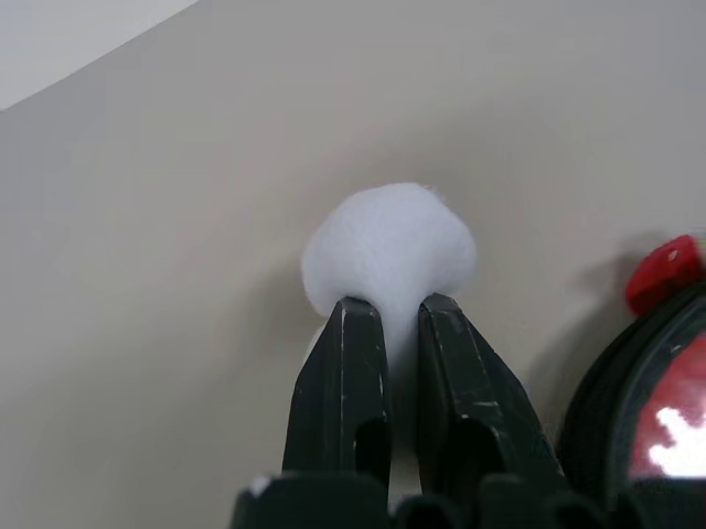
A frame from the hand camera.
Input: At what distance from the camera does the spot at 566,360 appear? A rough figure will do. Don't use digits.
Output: one hundred thirty-eight millimetres
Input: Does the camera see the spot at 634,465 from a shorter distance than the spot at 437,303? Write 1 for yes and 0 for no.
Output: 0
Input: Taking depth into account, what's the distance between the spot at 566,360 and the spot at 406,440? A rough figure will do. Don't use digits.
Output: eighty-three millimetres
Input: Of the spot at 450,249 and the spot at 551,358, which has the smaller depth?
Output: the spot at 450,249
